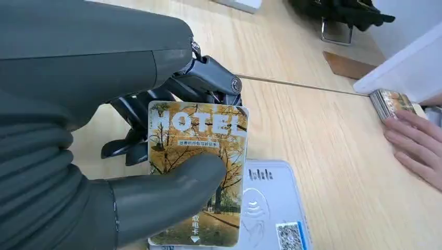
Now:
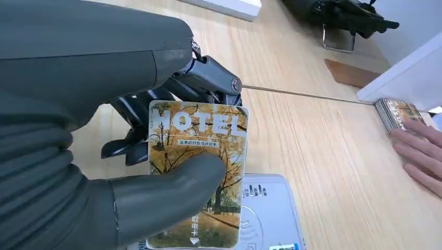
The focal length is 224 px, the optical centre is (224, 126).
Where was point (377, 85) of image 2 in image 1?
[372, 77]
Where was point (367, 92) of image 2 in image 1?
[364, 84]
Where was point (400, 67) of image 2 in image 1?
[395, 60]
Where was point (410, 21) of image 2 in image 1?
[405, 15]
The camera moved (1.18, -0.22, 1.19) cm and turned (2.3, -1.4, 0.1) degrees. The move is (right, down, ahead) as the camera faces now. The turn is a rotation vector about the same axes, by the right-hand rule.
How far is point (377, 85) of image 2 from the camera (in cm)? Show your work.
In image 1: (372, 77)
Lens distortion: small
Without the rotation = (372, 77) rotated by (-2.3, 1.4, -0.1) degrees = (379, 85)
Disparity in x = 379 - 377 = 2 px, too small to triangulate
Depth by eye ≈ 31.3 cm
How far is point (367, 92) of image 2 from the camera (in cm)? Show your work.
In image 1: (364, 84)
Lens distortion: small
Without the rotation = (364, 84) rotated by (-2.3, 1.4, -0.1) degrees = (371, 92)
Disparity in x = 371 - 367 = 4 px, too small to triangulate
Depth by eye ≈ 32.6 cm
